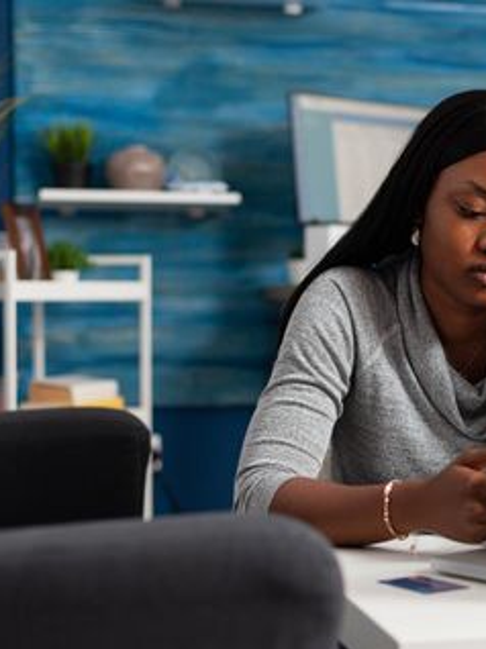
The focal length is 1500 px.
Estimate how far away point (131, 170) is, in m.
3.855
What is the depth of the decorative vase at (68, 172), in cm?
382.8
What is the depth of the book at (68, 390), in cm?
355.5
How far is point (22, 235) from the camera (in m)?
3.504
